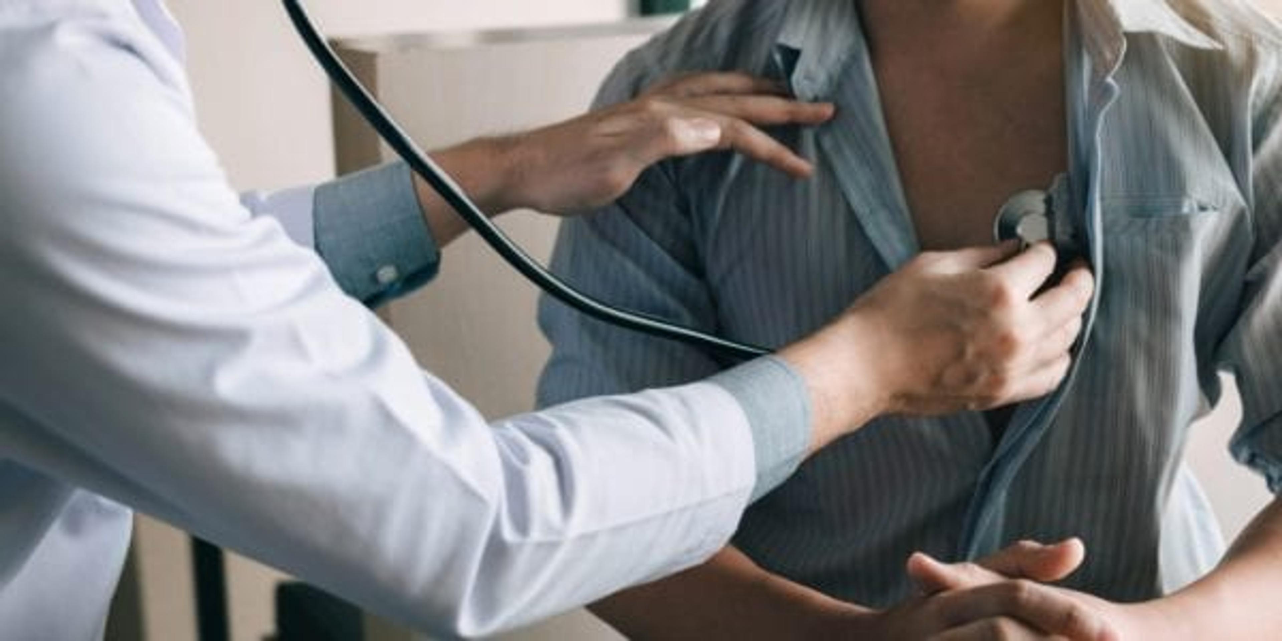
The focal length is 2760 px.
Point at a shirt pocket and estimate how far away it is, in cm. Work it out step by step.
Pixel: (1156, 292)
Edges: (1167, 198), (1167, 418)
Size in pixels = 418 − 198 = 220 px
Actual size ≈ 12.0 cm
Depth = focal length × actual size ÷ size in pixels = 2760 × 12.0 ÷ 220 = 150.5 cm
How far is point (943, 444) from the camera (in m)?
1.55
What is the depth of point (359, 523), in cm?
124.5
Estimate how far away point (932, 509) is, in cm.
156.4
